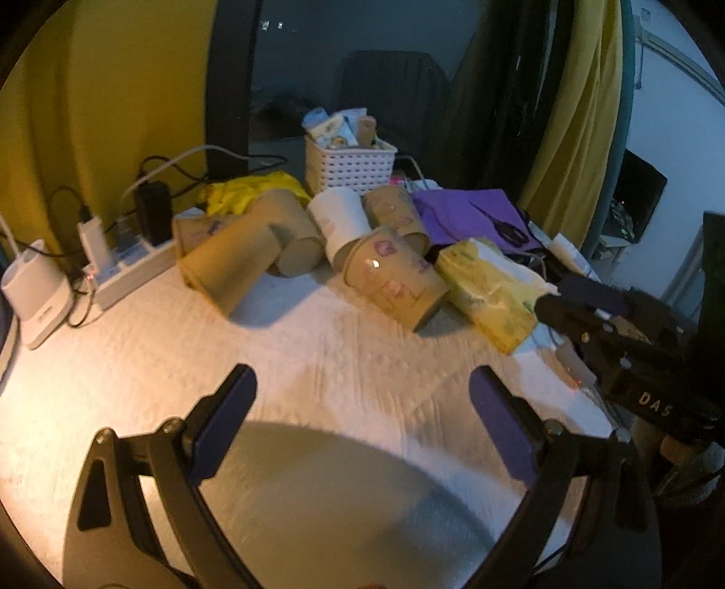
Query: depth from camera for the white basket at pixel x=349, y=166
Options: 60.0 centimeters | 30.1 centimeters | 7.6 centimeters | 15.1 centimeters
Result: 30.1 centimeters
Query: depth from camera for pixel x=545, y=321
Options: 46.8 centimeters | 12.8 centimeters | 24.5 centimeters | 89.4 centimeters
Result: 12.8 centimeters
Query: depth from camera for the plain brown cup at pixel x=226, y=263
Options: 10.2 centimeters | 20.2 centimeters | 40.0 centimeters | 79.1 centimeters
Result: 20.2 centimeters
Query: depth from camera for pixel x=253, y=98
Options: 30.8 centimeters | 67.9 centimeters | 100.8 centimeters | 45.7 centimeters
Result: 30.8 centimeters
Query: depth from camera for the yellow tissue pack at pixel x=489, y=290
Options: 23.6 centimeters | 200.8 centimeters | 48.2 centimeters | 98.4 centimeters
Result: 23.6 centimeters
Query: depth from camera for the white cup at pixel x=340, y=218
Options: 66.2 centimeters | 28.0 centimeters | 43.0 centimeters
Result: 28.0 centimeters
